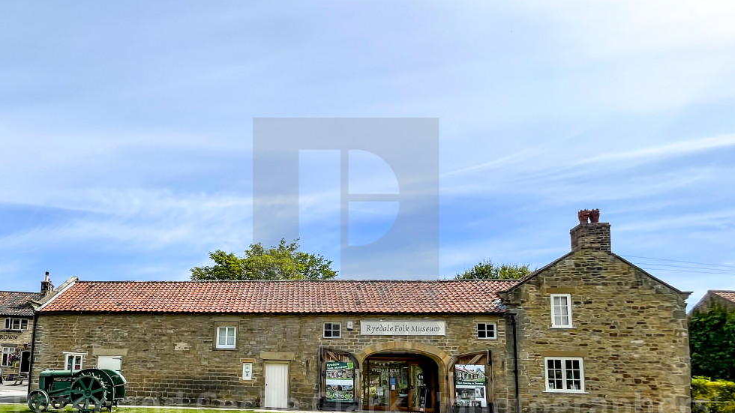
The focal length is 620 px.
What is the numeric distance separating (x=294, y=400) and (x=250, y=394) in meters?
1.67

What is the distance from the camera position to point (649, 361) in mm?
22718

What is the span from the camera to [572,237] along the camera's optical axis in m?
25.3

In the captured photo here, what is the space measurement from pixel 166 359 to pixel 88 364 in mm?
3144

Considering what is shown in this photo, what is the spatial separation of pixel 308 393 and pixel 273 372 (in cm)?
157

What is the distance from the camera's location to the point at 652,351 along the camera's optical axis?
74.7 feet

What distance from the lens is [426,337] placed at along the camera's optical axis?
921 inches

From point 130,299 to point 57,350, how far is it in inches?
129

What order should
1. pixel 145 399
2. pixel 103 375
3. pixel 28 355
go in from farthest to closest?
1. pixel 28 355
2. pixel 145 399
3. pixel 103 375

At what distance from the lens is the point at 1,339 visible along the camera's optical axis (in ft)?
138

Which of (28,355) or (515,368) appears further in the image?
(28,355)

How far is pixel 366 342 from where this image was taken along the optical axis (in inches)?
923

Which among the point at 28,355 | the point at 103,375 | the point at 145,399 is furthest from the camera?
the point at 28,355

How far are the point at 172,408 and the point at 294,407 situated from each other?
441 cm

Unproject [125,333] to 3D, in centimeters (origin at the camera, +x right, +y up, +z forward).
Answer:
(-951, -499, 2394)

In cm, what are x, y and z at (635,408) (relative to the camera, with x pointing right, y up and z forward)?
(957, -721, 2244)

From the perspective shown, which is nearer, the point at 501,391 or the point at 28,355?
the point at 501,391

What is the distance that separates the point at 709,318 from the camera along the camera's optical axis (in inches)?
1031

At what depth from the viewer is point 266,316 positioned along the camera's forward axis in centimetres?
2384

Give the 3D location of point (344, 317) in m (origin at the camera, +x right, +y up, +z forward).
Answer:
(-0.89, -4.27, 23.71)

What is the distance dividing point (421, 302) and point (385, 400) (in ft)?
13.6

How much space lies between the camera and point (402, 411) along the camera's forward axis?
950 inches
